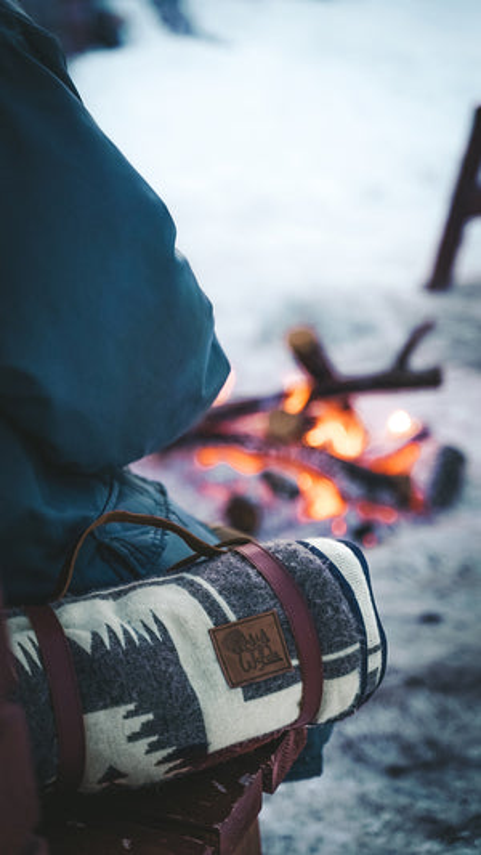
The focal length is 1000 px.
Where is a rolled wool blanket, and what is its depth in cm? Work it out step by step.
Pixel: (188, 664)
Edges: (28, 716), (374, 607)
Span in the image = √((374 - 28)² + (716 - 607)²) = 363 px
Physical span ≈ 30.9 cm
Depth = focal length · physical span / span in the image = 1000 · 30.9 / 363 = 85.1 cm
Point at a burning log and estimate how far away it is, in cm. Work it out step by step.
Pixel: (335, 379)
Edges: (201, 424), (438, 366)
Span in the image = √((438 - 201)² + (424 - 366)²) = 244 px
Physical span ≈ 59.5 cm
Depth = focal length · physical span / span in the image = 1000 · 59.5 / 244 = 243.9 cm
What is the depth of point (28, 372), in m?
0.88
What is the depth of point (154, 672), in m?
0.83
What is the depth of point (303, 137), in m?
3.41
